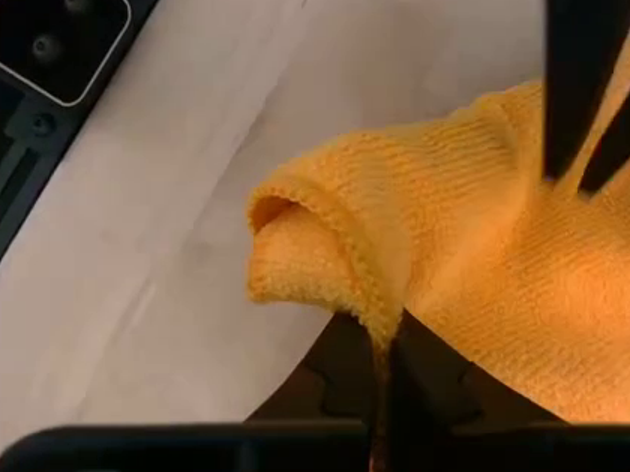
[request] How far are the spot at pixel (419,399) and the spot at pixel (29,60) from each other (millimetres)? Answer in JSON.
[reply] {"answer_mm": 149}
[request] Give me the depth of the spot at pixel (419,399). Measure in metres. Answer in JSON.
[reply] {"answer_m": 0.07}
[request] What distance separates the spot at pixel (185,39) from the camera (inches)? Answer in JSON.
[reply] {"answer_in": 7}
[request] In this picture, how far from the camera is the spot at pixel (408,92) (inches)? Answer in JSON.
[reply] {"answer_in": 7}
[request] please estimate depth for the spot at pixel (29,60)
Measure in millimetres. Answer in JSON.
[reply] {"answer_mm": 148}
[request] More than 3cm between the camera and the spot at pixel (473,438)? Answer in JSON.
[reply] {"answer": true}
